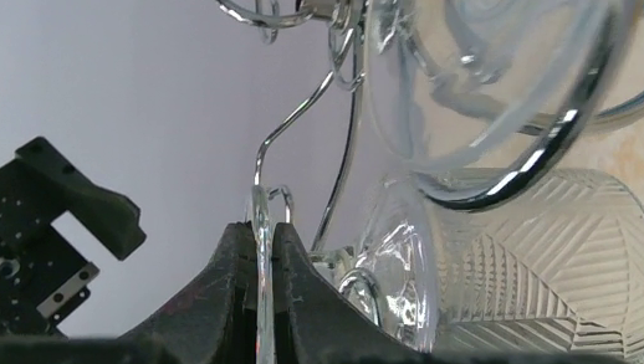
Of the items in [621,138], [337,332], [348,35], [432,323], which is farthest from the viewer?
[621,138]

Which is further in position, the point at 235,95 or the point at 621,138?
the point at 235,95

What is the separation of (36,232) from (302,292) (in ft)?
0.933

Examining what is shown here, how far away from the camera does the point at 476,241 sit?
14.1cm

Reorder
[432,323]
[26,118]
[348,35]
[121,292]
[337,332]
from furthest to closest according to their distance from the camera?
1. [121,292]
2. [26,118]
3. [348,35]
4. [432,323]
5. [337,332]

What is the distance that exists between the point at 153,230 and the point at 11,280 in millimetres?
499

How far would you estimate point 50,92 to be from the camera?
0.727 metres

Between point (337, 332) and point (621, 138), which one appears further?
point (621, 138)

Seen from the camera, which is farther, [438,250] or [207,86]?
[207,86]

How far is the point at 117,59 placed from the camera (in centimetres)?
74.1

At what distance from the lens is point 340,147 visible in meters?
0.849

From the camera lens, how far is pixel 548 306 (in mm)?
139

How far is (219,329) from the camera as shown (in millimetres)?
77

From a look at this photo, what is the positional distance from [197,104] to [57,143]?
0.680 ft

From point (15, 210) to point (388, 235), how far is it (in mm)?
268

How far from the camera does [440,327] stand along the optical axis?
13.6 centimetres

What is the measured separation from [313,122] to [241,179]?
142 millimetres

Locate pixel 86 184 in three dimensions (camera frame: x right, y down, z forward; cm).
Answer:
(-14.0, 0.2, 30.9)

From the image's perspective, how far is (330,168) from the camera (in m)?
0.852

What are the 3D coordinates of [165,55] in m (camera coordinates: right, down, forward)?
(-0.227, -0.184, 0.757)

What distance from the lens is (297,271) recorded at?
0.106m

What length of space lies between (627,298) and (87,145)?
0.746m

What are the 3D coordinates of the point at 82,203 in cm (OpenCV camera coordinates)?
(-14.2, 1.3, 31.0)
